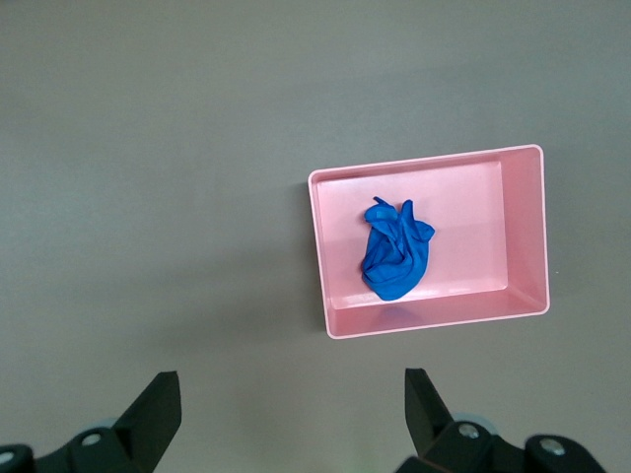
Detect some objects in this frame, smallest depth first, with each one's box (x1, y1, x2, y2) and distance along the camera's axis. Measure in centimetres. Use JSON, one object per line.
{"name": "blue cloth", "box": [362, 197, 435, 301], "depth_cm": 58.9}
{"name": "pink plastic bin", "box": [309, 145, 549, 339], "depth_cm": 63.0}

